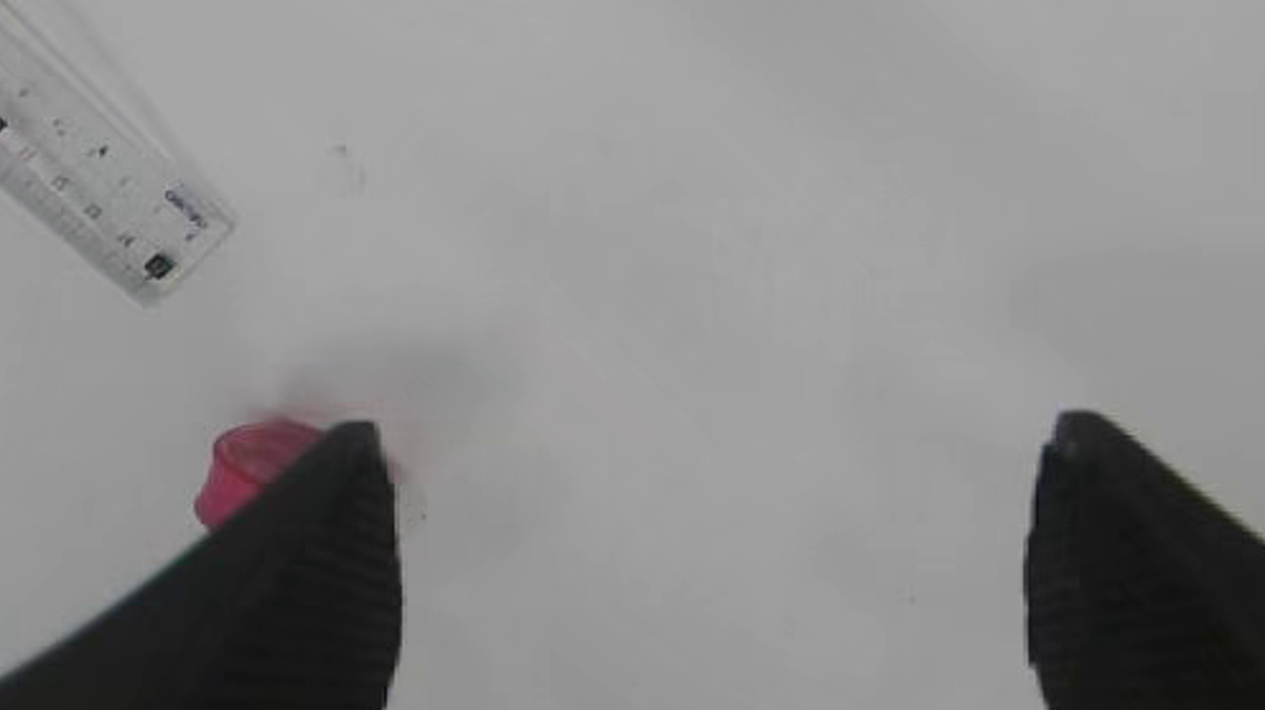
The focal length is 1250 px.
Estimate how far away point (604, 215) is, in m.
0.314
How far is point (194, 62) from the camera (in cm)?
30.5
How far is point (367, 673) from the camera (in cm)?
10.9
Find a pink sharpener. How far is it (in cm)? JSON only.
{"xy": [250, 454], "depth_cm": 29.6}
